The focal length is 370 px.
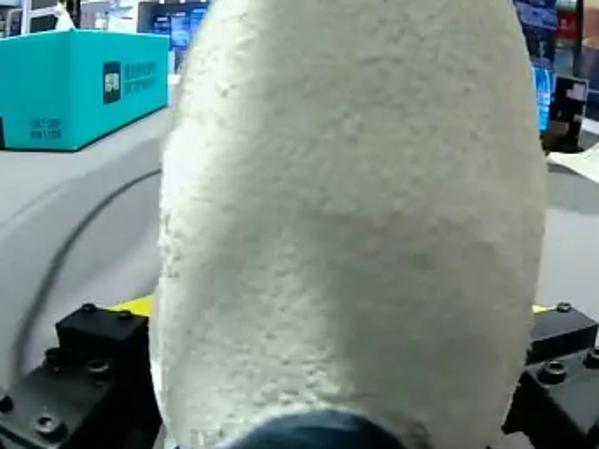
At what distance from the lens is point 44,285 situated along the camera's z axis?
0.16m

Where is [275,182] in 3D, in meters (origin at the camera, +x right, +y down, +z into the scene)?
(-0.003, -0.006, 0.049)

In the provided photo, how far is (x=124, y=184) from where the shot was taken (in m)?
0.29

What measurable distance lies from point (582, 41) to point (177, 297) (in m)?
5.73

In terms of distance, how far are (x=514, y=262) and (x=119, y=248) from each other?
0.21 m

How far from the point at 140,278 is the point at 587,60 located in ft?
18.37

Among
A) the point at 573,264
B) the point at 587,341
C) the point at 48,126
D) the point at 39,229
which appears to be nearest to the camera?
the point at 587,341

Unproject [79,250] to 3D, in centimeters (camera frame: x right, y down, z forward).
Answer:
(-13.2, 2.1, 19.4)

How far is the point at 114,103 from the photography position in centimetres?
45.4

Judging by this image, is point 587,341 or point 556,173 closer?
point 587,341

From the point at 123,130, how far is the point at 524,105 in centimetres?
53.7

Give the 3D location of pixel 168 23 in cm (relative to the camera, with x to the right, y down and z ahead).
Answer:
(-202.1, -282.9, 461.6)

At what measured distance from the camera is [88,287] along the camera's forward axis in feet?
0.54

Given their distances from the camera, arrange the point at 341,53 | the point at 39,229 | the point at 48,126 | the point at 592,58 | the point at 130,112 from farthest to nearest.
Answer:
the point at 592,58, the point at 130,112, the point at 48,126, the point at 39,229, the point at 341,53

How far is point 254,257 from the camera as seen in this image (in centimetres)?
5.0

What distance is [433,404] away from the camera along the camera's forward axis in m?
0.05

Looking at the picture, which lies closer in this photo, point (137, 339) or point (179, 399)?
point (179, 399)

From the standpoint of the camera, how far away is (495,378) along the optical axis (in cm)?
5.1

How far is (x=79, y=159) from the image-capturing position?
348 millimetres

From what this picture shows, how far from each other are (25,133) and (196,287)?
45.6 cm

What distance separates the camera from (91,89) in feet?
1.26

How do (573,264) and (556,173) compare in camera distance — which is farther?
(556,173)

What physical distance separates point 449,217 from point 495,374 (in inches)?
1.13
